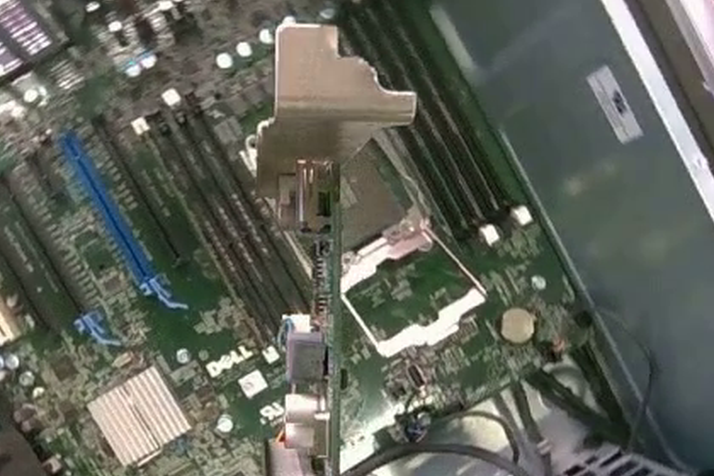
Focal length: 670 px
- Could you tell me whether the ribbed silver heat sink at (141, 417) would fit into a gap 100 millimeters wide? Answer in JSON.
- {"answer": true}
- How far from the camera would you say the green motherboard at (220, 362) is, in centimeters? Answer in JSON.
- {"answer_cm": 37.6}
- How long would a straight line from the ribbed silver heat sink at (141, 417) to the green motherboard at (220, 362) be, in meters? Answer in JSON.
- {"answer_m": 0.053}
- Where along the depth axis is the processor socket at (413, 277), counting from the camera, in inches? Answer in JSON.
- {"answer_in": 14.8}
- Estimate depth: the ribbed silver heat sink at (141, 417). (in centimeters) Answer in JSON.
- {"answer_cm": 37.1}
